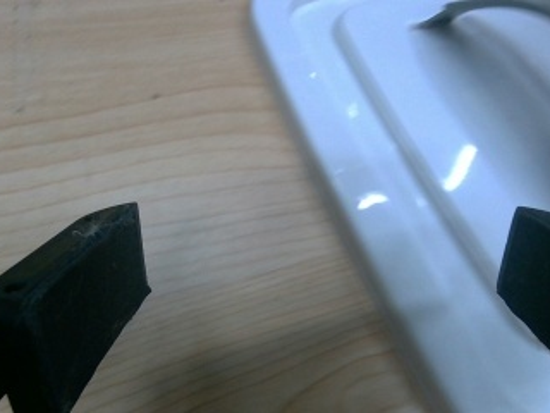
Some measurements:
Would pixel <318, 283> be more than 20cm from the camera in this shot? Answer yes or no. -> No
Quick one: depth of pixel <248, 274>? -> 12.9cm
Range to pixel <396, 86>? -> 16.8cm
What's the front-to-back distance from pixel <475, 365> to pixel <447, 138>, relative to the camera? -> 3.8cm
